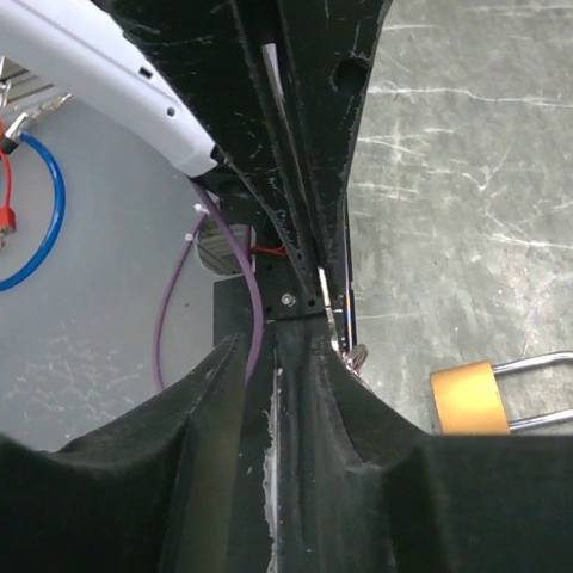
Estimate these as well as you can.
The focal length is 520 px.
In this picture, the padlock at pixel <467, 396> is left of the gripper or right? Right.
Range to the padlock at pixel <467, 396>? 14.6 in.
